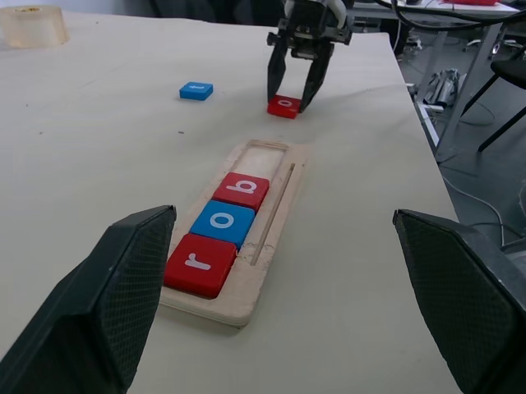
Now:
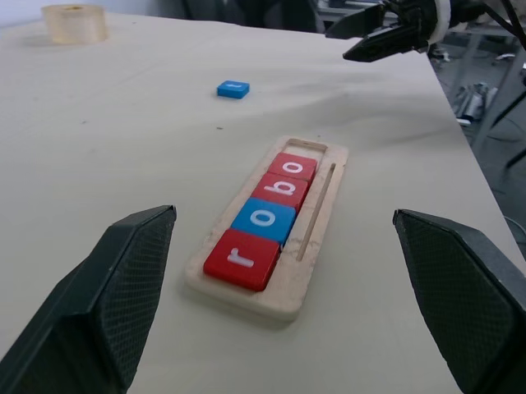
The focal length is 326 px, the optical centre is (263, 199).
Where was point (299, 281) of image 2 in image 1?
[252, 285]
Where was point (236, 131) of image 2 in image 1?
[198, 134]
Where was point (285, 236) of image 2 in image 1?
[242, 238]
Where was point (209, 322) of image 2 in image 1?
[164, 332]
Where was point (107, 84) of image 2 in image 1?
[67, 91]
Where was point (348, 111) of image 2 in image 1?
[311, 108]
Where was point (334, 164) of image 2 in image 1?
[293, 164]
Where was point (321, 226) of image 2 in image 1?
[277, 228]
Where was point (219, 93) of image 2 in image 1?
[181, 96]
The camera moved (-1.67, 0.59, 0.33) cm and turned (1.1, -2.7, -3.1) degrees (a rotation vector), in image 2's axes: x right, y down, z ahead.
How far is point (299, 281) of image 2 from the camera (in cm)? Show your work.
In image 1: (252, 285)
Lens distortion: small
With the camera's turn undone = (252, 285) rotated by (-1.1, 2.7, 3.1) degrees = (263, 291)
Parallax in x = 263 - 299 = -36 px
Pixels from centre = 263 - 263 = 0 px
Depth = (focal length * move right - pixels from centre * move ahead) / parallax = (326 * (-1.67) - 0 * 0.33) / (-36) = (-544.42 - 0) / (-36) = -544.42 / (-36) = 15.1 cm
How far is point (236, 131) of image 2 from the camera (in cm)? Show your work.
In image 1: (198, 134)
Lens distortion: small
With the camera's turn undone = (198, 134) rotated by (-1.1, 2.7, 3.1) degrees = (217, 138)
Parallax in x = 217 - 236 = -19 px
Pixels from centre = 217 - 263 = -46 px
Depth = (focal length * move right - pixels from centre * move ahead) / parallax = (326 * (-1.67) - (-46) * 0.33) / (-19) = (-544.42 - (-15.18)) / (-19) = -529.24 / (-19) = 27.9 cm
